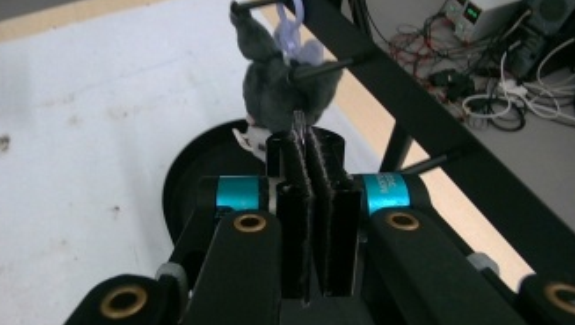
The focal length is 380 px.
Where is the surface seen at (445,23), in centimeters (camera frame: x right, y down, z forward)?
(66.0, -58.4, 162.0)

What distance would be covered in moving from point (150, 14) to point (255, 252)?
20.59 inches

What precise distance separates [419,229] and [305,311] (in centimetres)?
25.0

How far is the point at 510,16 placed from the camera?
4.709 feet

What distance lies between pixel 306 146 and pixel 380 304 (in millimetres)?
46

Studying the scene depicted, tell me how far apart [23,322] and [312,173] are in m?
0.304

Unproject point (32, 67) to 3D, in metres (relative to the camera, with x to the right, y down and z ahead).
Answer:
(-0.310, -0.115, 0.437)

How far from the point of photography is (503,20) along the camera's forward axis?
145.1 cm

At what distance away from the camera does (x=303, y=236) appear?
83 mm

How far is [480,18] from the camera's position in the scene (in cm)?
141.3

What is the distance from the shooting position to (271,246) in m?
0.065

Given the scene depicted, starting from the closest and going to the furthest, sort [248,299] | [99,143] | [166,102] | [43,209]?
[248,299]
[43,209]
[99,143]
[166,102]

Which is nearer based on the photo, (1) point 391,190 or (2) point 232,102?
(1) point 391,190

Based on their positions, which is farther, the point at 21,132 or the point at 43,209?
the point at 21,132

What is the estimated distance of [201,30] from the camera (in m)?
0.486

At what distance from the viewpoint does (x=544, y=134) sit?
129.0cm

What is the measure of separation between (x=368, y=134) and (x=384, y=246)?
363 millimetres

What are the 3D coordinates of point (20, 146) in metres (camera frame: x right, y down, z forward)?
(-0.273, -0.016, 0.371)

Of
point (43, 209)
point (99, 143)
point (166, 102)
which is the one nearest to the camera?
point (43, 209)

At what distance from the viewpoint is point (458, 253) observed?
0.064 m

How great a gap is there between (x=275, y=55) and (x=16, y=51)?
1.271ft

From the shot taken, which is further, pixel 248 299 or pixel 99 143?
pixel 99 143

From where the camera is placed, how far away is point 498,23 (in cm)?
146.1
